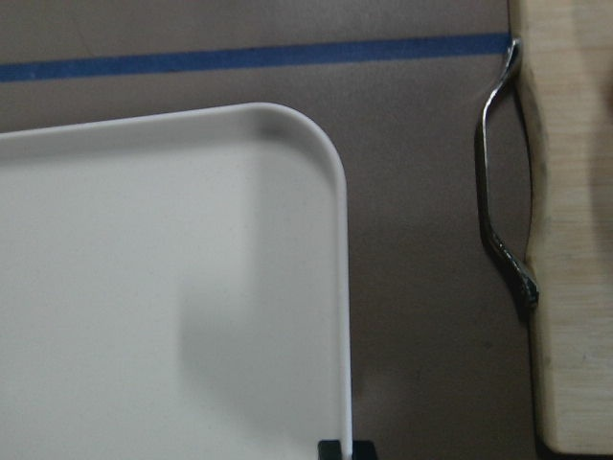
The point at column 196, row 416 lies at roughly 198 mm from the camera.
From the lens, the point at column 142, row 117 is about 205 mm away.
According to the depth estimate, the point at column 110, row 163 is 215 mm from the camera.
